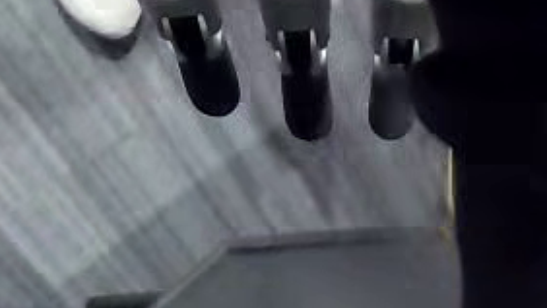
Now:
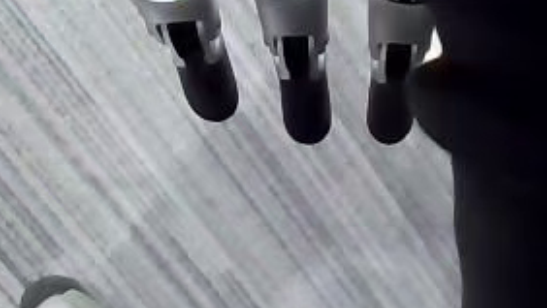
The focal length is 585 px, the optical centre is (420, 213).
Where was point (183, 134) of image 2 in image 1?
out of view
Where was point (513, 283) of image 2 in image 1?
on the gripper
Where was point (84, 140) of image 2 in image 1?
out of view
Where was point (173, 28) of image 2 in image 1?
on the gripper
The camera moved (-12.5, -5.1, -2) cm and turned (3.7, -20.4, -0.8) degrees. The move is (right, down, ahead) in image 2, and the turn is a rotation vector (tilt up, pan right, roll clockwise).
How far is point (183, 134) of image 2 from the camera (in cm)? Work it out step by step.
In image 1: out of view, so can't triangulate
Depth ≈ 59.8 cm
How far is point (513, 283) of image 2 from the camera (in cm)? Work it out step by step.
In image 1: it moves with the camera, so can't triangulate
Depth ≈ 6.3 cm
